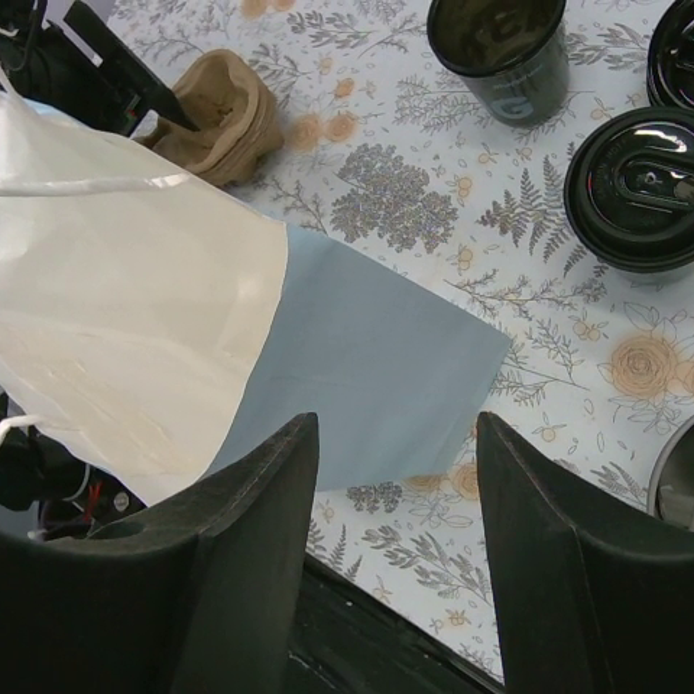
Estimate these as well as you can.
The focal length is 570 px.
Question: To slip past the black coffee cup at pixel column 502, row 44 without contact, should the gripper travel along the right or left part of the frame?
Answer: left

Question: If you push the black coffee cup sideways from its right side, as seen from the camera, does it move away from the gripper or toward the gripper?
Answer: toward the gripper

